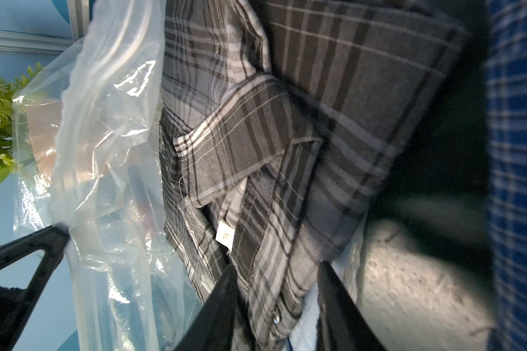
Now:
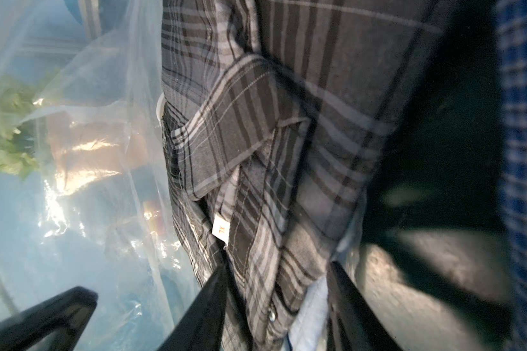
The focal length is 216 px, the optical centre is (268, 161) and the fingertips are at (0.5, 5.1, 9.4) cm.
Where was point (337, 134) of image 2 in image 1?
[349, 152]
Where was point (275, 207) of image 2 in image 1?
[285, 216]
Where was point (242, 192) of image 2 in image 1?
[248, 200]
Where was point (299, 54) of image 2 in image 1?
[315, 79]
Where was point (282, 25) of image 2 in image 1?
[298, 51]
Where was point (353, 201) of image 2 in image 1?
[360, 212]
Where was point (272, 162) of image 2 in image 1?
[282, 175]
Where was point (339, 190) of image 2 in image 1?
[348, 202]
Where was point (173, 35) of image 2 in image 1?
[177, 45]
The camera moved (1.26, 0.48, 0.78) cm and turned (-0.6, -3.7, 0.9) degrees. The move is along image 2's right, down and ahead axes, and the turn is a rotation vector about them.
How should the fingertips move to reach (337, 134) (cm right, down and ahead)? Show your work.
Same point in image 1: (349, 152)
Lens distortion: small
With the camera's turn undone = (349, 152) rotated by (0.6, 3.7, -0.9) degrees = (365, 148)
Disparity in x = 365 - 337 = 28 px
Pixels from centre = 365 - 268 = 97 px
Depth = (focal length * move right - pixels from centre * move ahead) / disparity = (216 * 1.26 - 97 * 0.78) / 28 = (272.16 - 75.66) / 28 = 196.5 / 28 = 7.0 cm
Right of the camera = (x - centre x) * depth / focal length = (337 - 268) * 7.0 / 216 = 2.2 cm
Down from the camera = (y - centre y) * depth / focal length = (134 - 161) * 7.0 / 216 = -0.9 cm
From the fingertips = (right, down, depth) - fingertips = (2.2, -0.9, 7.0) - (0.5, 5.1, 9.4) = (1.7, -6.0, -2.4) cm
Between the fingers? no
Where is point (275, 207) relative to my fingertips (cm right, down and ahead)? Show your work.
Same point in image 1: (285, 216)
Lens distortion: small
With the camera's turn undone = (285, 216) rotated by (0.6, 3.7, -0.9) degrees = (300, 214)
Disparity in x = 300 - 275 = 25 px
Pixels from centre = 300 - 268 = 32 px
Depth = (focal length * move right - pixels from centre * move ahead) / disparity = (216 * 1.26 - 32 * 0.78) / 25 = (272.16 - 24.96) / 25 = 247.2 / 25 = 9.9 cm
Right of the camera ≈ 0.3 cm
Down from the camera ≈ 1.9 cm
From the fingertips = (right, down, depth) - fingertips = (0.3, 1.9, 9.9) - (0.5, 5.1, 9.4) = (-0.2, -3.2, 0.5) cm
Between the fingers? no
